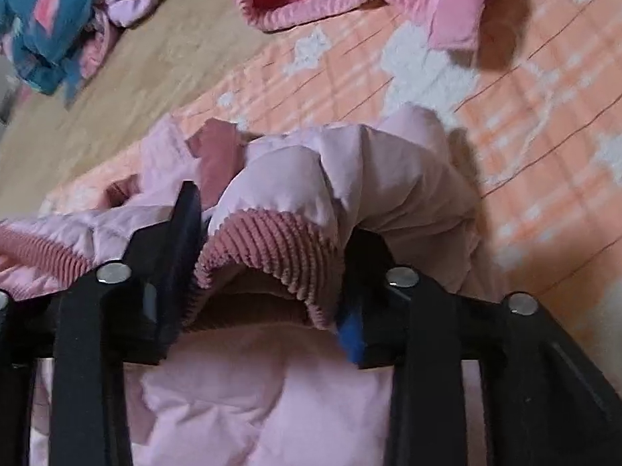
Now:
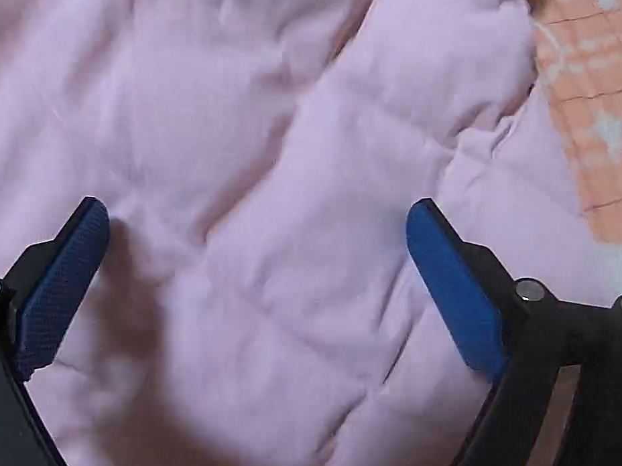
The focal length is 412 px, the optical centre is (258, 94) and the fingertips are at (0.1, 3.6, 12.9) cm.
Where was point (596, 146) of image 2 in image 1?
[600, 180]
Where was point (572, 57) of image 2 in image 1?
[560, 84]
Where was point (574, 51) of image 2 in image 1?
[562, 75]
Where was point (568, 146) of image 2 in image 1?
[569, 197]
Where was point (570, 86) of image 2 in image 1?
[563, 121]
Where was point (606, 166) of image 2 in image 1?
[613, 197]
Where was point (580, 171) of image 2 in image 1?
[585, 219]
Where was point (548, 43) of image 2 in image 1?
[535, 80]
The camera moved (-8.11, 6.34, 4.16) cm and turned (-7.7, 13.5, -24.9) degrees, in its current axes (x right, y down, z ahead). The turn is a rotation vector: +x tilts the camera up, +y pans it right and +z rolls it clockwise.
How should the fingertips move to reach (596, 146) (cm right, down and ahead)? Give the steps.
In image 1: (600, 180)
Lens distortion: too large to triangulate
Depth: about 18.1 cm
Right of the camera: about 20.1 cm
Down from the camera: about 3.1 cm
From the fingertips = (right, down, depth) - fingertips = (20.1, 3.1, 18.1) - (0.1, 3.6, 12.9) = (20.0, -0.5, 5.2) cm
Between the fingers? no
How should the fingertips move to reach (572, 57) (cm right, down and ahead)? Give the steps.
In image 1: (560, 84)
Lens distortion: too large to triangulate
Depth: about 22.6 cm
Right of the camera: about 22.0 cm
Down from the camera: about -2.6 cm
From the fingertips = (right, down, depth) - fingertips = (22.0, -2.6, 22.6) - (0.1, 3.6, 12.9) = (21.9, -6.2, 9.7) cm
Between the fingers? no
